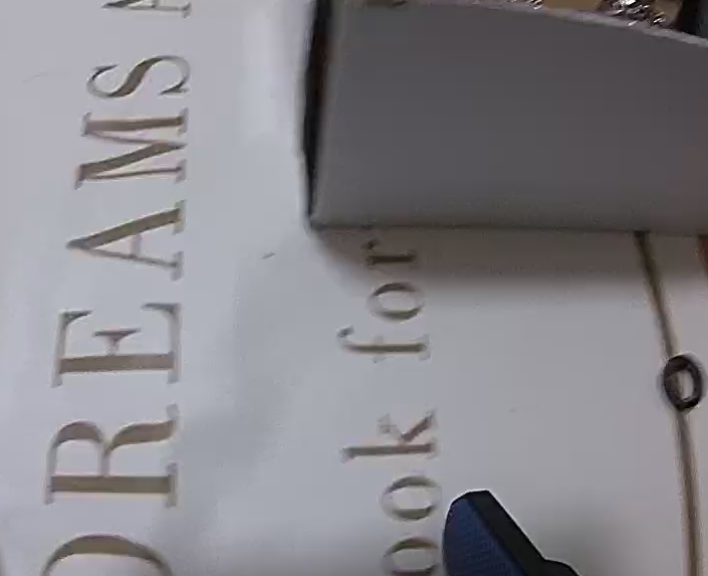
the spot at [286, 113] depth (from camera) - 15.7 centimeters.
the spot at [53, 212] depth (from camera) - 13.6 centimeters.
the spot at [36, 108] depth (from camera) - 14.9 centimeters.
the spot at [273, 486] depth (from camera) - 11.8 centimeters.
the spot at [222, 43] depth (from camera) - 16.6 centimeters.
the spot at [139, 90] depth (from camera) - 15.5 centimeters.
